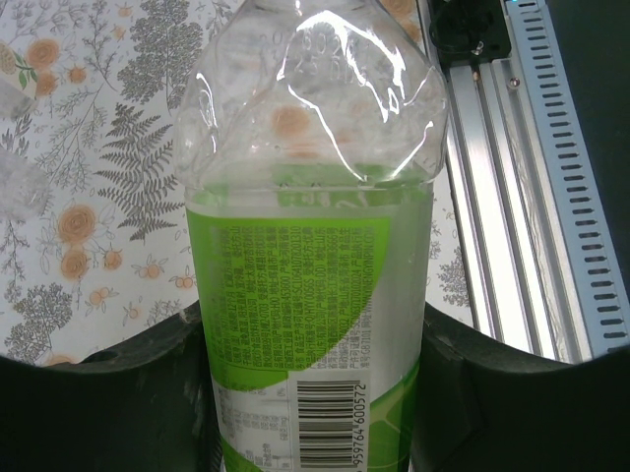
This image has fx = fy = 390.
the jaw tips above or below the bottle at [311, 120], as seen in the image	below
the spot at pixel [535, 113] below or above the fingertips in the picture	above
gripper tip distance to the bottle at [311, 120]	9.0 cm
